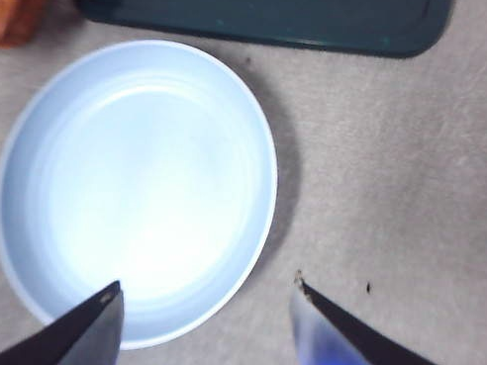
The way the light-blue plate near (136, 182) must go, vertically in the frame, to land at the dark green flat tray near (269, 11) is up.
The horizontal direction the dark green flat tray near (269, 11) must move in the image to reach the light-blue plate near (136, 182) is left.
